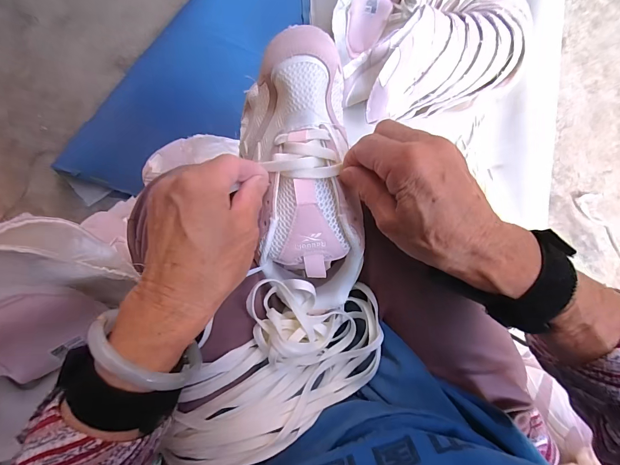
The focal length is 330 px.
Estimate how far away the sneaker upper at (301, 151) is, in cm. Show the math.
Edge pixels: (285, 28), (322, 312)
Real span: about 23.7 cm
Apparent span = sqrt((322 - 285)^2 + (312 - 28)^2) = 286 px
Depth = focal length * real span / apparent span = 330 * 23.7 / 286 = 27.3 cm
